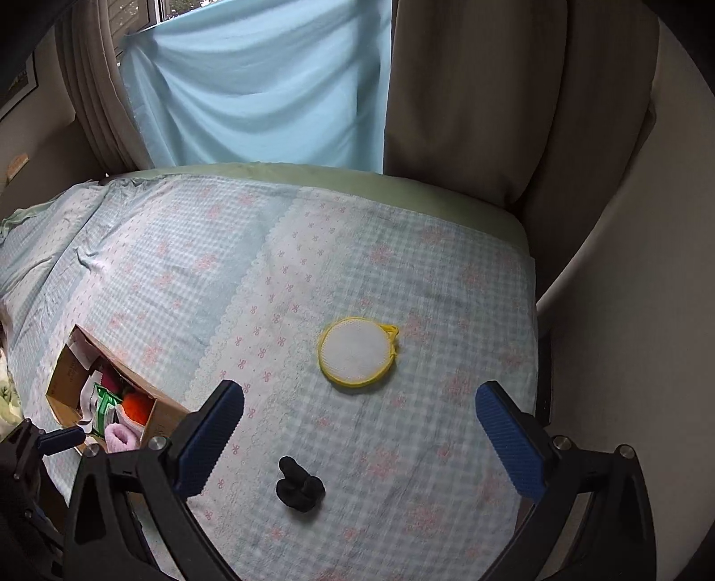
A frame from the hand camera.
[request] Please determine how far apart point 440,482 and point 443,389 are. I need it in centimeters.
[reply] 13.5 cm.
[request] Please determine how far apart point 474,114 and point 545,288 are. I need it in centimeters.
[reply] 52.2 cm.
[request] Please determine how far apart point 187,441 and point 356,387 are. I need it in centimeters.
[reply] 32.1 cm.
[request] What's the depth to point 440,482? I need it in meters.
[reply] 0.300 m.
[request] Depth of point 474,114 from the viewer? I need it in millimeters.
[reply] 423 mm.
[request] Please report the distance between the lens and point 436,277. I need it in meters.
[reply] 0.472 m.
